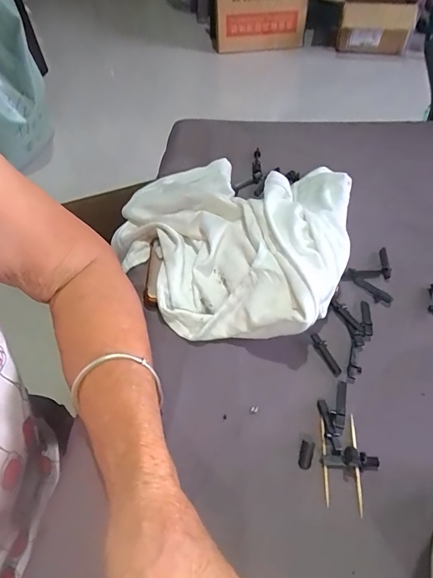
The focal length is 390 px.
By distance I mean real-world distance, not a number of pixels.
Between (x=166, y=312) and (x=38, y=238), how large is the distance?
112 millimetres

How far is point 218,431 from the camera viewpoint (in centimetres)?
26.9

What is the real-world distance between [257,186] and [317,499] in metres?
0.309

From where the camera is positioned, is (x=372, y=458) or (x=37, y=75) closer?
(x=372, y=458)

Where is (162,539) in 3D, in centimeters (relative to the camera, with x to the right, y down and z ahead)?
(-2.5, 11.5, 17.8)

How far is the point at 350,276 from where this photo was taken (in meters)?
0.342

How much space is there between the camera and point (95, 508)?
24.9cm

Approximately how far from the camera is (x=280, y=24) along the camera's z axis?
1.732m

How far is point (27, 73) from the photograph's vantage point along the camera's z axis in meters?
1.068

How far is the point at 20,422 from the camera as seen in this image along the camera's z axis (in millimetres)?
274

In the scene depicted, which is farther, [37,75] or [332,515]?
[37,75]

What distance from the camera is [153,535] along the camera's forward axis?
179mm

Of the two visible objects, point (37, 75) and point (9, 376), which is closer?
point (9, 376)

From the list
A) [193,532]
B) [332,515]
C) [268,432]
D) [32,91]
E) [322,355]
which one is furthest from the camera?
[32,91]

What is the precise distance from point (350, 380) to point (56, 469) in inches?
10.49

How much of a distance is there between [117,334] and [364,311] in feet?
0.663

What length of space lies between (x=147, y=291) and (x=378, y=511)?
9.07 inches

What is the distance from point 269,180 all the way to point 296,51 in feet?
5.537

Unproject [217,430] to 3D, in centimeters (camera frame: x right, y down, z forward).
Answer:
(0.1, 9.8, 26.9)

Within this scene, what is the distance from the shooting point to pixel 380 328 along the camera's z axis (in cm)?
31.6

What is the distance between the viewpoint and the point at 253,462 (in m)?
0.257

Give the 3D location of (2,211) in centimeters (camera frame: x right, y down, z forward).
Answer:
(-13.1, -4.7, 23.8)

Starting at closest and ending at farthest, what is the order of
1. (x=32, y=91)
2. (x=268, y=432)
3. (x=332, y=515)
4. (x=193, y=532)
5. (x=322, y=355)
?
(x=193, y=532), (x=332, y=515), (x=268, y=432), (x=322, y=355), (x=32, y=91)
